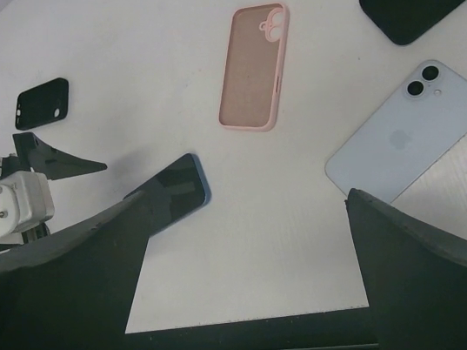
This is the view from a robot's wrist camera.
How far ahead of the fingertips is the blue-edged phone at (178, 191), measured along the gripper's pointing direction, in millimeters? The blue-edged phone at (178, 191) is 160 mm ahead.
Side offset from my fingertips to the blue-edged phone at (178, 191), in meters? About 0.093 m left.
